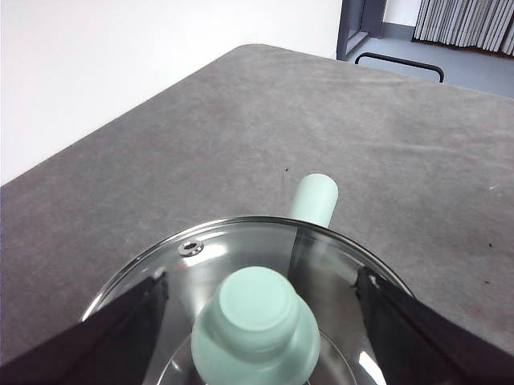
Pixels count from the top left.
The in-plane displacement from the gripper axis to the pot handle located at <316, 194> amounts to 38 millimetres right and 22 millimetres down.
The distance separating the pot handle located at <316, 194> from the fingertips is 147 millimetres.
